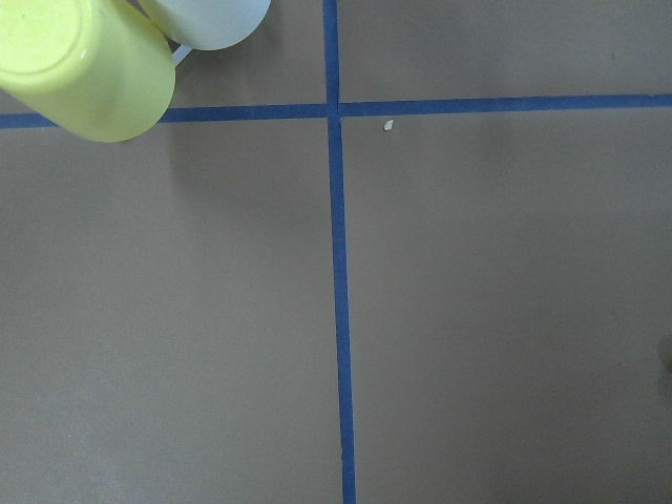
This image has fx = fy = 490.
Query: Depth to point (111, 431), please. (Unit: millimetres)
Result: 362 mm
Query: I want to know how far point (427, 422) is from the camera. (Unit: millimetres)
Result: 372 mm
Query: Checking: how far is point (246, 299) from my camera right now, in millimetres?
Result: 357 mm
